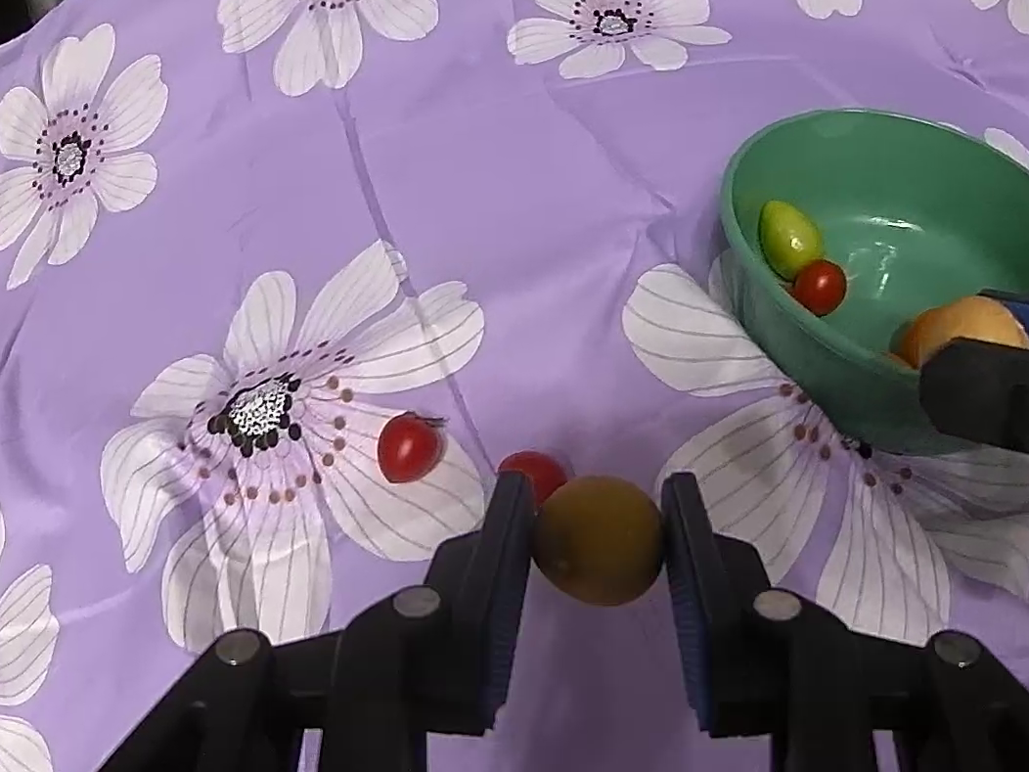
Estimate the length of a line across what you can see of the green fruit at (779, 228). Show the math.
Actual span ~ 4.0 cm
Opposite edges: (763, 206), (806, 264)
Apparent span = sqrt((806 - 763)**2 + (264 - 206)**2) = 72 px
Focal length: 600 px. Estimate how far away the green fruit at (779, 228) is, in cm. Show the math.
Distance = focal length * actual span / apparent span = 600 * 4.0 / 72 = 33.3 cm
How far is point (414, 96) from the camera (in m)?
0.487
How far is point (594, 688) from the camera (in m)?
0.198
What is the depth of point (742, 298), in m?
0.275
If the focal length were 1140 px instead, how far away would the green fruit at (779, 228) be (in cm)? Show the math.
Distance = focal length * actual span / apparent span = 1140 * 4.0 / 72 = 63.3 cm
